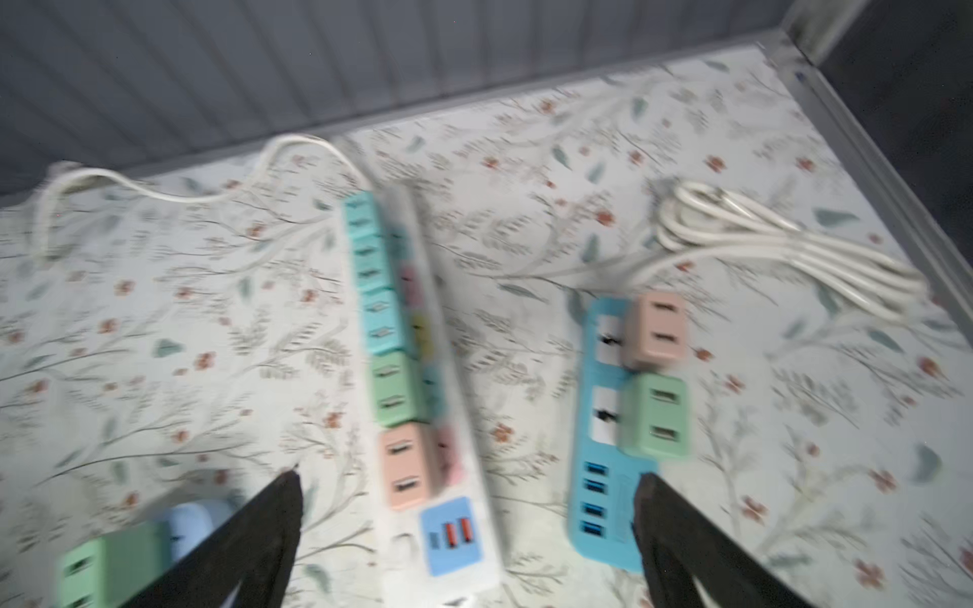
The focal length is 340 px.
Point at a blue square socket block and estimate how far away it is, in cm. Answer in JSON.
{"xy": [451, 539], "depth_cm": 21.5}
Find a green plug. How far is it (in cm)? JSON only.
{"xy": [653, 423], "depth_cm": 18.1}
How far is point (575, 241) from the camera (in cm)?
31.3
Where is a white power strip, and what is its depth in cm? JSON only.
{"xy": [410, 585], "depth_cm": 20.9}
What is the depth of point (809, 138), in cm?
32.0
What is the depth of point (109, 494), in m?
0.282
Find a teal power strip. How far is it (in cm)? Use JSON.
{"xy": [606, 471], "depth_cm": 21.6}
